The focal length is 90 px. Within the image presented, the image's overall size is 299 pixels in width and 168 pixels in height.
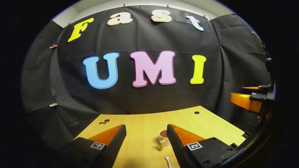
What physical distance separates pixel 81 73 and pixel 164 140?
835 millimetres

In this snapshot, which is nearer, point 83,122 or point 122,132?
point 122,132

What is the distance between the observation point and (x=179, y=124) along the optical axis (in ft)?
1.770

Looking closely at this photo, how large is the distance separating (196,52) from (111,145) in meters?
0.842

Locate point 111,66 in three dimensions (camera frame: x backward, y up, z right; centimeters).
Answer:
(-61.2, 15.7, -29.8)

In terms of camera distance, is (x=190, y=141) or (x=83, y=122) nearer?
(x=190, y=141)

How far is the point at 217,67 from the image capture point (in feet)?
2.215

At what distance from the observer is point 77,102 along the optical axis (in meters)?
0.586

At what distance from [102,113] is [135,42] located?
800 millimetres

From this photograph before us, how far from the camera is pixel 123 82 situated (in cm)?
66.0

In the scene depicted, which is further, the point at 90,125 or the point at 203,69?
the point at 203,69

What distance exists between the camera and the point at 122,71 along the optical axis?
638 mm

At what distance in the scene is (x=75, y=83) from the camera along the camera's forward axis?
1.867ft

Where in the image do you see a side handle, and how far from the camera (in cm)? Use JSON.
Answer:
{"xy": [163, 140], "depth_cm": 31.1}

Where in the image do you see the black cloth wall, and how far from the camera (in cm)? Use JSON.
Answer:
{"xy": [148, 96], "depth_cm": 71.1}

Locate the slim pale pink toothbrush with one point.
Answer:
[170, 167]

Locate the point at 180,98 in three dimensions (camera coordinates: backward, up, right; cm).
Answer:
(-73.0, -14.7, 28.0)

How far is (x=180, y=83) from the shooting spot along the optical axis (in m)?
0.700

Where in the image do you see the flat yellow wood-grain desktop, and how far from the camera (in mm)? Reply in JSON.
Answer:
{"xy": [142, 149], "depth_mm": 313}

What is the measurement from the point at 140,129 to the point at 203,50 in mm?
930

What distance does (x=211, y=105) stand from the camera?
77.3 centimetres
